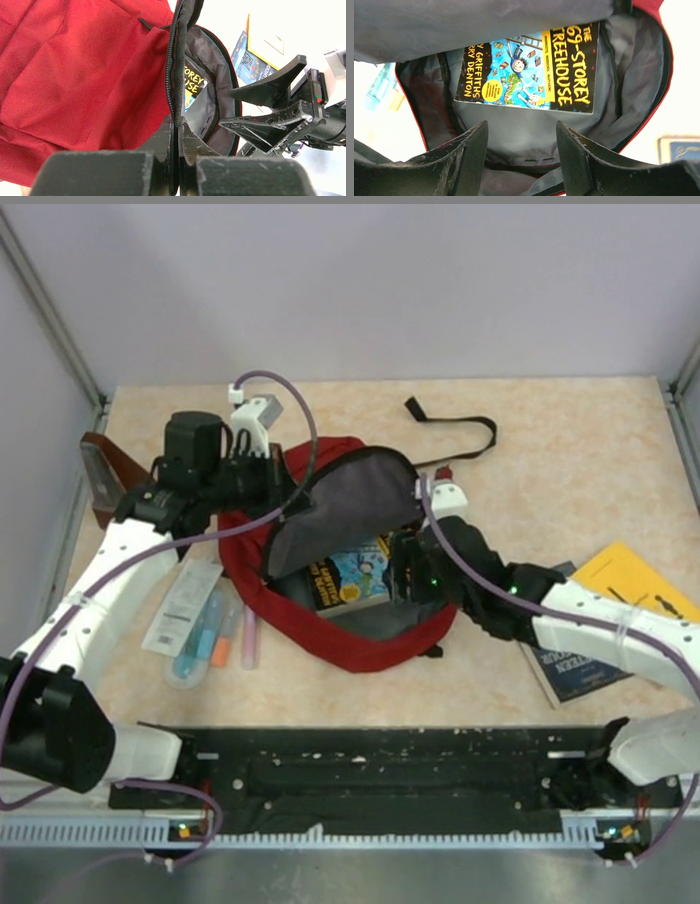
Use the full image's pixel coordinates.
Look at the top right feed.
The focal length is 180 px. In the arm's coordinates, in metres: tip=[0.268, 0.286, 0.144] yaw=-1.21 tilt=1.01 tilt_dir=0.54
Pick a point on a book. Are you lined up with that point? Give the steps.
Book: at (529, 69)
Going straight down, the gripper lands at: (542, 122)
Offset right in the picture ≈ -0.015 m
Offset up in the picture ≈ 0.071 m
Picture right, in the arm's axes = (cos(yaw), sin(yaw)) = (cos(-1.21), sin(-1.21)) = (0.353, -0.936)
Picture up, in the arm's axes = (-sin(yaw), cos(yaw)) = (0.936, 0.353)
Move = offset right × picture right + offset up × picture up = -0.015 × (0.353, -0.936) + 0.071 × (0.936, 0.353) = (0.061, 0.039) m
New position = tip + move = (0.268, 0.286) + (0.061, 0.039) = (0.329, 0.325) m
Distance to move = √(0.061² + 0.039²) = 0.072 m
Lined up (within 0.02 m)? 0.072 ≥ 0.02, so no
